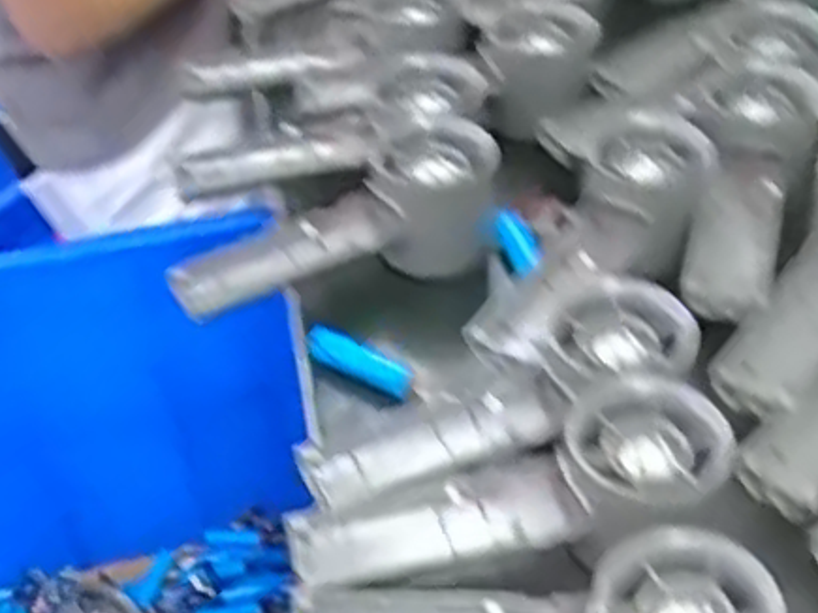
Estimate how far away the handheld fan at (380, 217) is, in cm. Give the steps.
Endpoints: (189, 316), (496, 141)
Actual span ≈ 16.6 cm
Span in the image = sqrt((496 - 189)^2 + (316 - 141)^2) = 353 px
Focal length ≈ 1120 px
Depth = focal length * actual span / span in the image = 1120 * 16.6 / 353 = 52.7 cm
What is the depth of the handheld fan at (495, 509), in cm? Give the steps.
Endpoints: (306, 587), (715, 409)
Actual span ≈ 16.4 cm
Span in the image = sqrt((715 - 306)^2 + (587 - 409)^2) = 446 px
Depth = focal length * actual span / span in the image = 1120 * 16.4 / 446 = 41.2 cm
